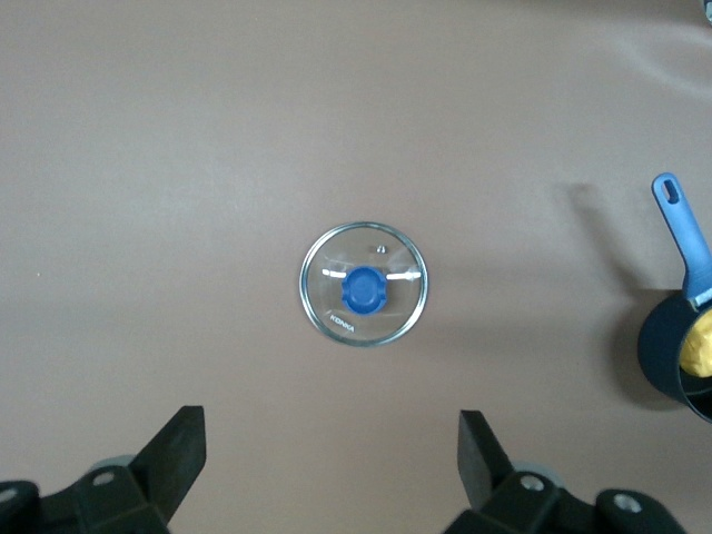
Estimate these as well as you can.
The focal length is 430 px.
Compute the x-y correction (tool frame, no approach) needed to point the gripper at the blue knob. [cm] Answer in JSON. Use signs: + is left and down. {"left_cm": -1.6, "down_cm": -1.6}
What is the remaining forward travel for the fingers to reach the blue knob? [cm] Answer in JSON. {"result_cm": 37.0}
